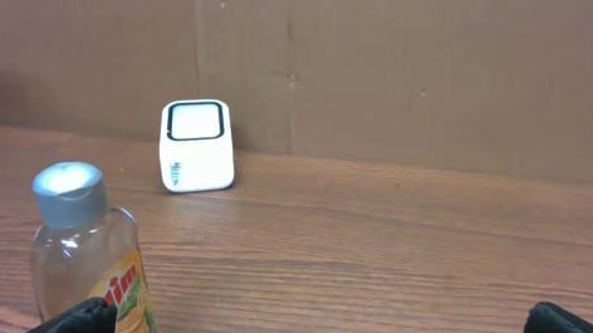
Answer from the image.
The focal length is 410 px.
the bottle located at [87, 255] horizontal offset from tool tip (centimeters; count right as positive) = -12.9
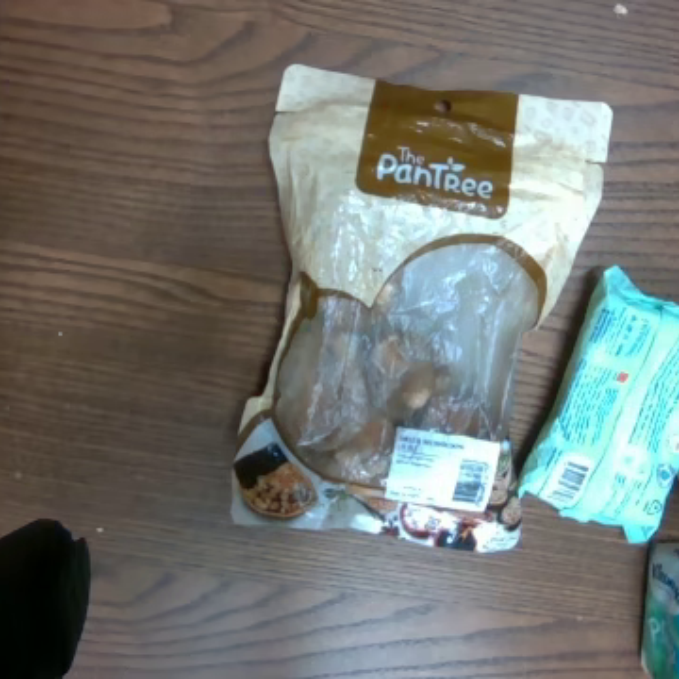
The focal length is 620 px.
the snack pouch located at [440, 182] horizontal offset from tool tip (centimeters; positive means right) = 3.0
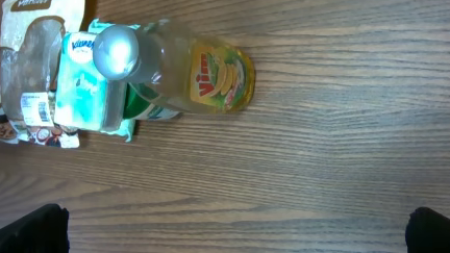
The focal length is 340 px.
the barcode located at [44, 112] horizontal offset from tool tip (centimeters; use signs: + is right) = -23.1
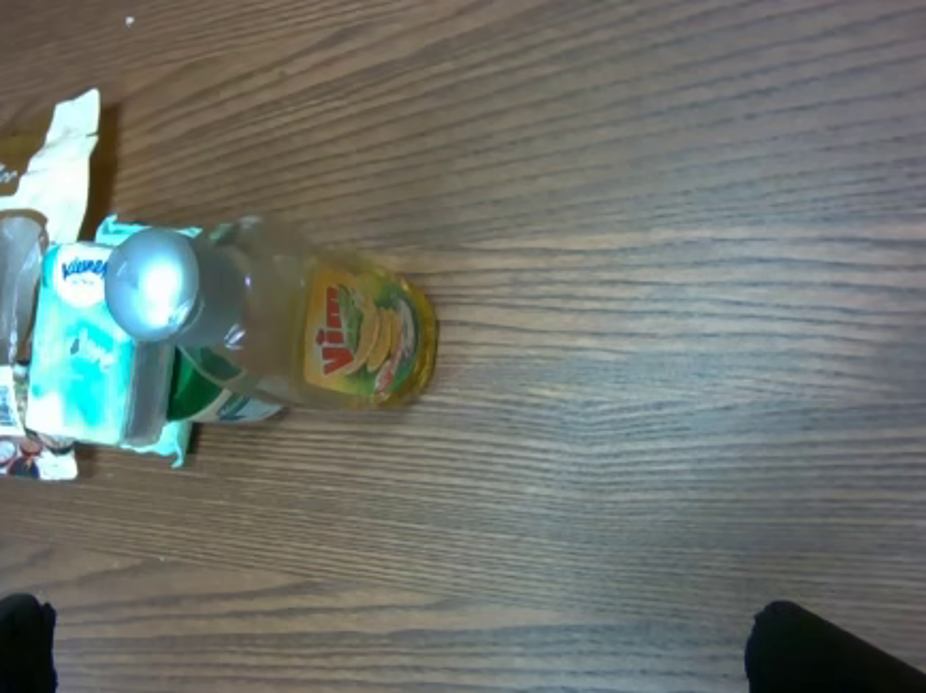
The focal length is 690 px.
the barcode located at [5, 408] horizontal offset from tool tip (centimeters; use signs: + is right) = -23.1
